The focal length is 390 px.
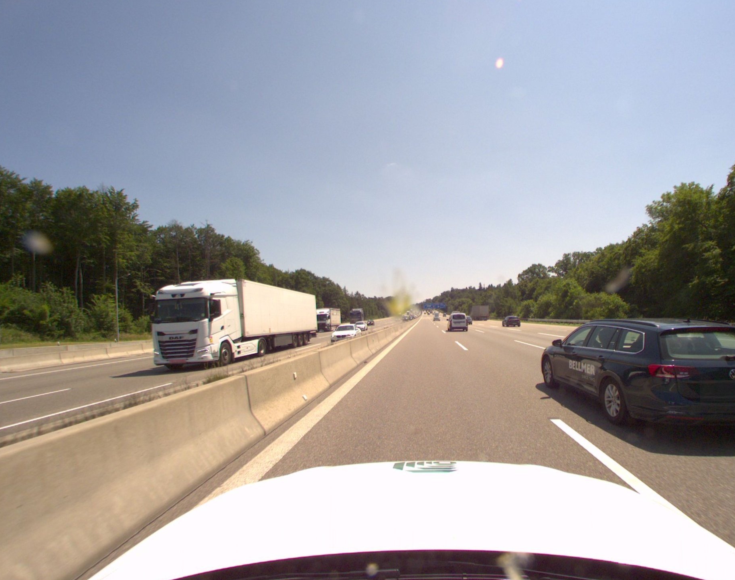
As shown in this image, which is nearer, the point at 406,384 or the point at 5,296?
the point at 406,384

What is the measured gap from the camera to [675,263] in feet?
135

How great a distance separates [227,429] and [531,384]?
6.15 m

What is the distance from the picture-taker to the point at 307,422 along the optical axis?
226 inches

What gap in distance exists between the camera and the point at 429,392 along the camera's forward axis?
757 cm

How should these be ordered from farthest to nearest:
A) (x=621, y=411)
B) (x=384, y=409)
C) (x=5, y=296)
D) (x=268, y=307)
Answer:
1. (x=5, y=296)
2. (x=268, y=307)
3. (x=384, y=409)
4. (x=621, y=411)

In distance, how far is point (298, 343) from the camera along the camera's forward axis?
28.7 metres

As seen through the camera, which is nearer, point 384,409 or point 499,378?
point 384,409

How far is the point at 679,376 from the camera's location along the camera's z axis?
3512 mm

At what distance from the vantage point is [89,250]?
263 ft

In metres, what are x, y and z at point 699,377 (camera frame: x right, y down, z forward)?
(3.18, 0.82, 3.29)

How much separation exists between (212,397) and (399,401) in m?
3.46

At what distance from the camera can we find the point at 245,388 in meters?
5.23

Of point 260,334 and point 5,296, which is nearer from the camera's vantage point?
point 260,334

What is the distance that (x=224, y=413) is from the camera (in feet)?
15.2

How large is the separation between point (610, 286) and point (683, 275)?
86.6 ft

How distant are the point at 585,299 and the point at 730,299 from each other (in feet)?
66.2

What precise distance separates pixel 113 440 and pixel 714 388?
504 centimetres

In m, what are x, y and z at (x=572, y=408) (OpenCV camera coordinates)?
(3.31, 1.87, 5.76)

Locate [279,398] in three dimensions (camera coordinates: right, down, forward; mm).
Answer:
(-1330, 1685, 6231)

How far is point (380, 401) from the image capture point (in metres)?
6.96

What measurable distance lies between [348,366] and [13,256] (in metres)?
93.2

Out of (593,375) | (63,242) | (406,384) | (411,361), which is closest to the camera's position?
(593,375)
